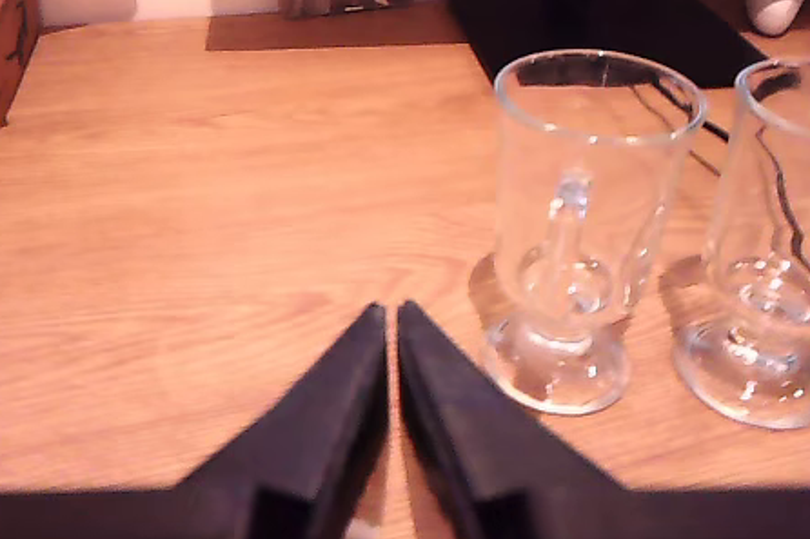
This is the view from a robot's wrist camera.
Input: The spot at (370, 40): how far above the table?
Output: approximately 0.0 centimeters
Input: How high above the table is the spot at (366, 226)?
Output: approximately 0.0 centimeters
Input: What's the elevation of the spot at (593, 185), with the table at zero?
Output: approximately 9.3 centimeters
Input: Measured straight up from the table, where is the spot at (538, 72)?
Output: approximately 10.8 centimeters
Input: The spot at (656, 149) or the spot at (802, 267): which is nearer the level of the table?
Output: the spot at (802, 267)
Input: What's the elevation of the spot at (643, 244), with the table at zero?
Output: approximately 6.9 centimeters
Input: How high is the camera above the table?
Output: approximately 21.9 centimeters
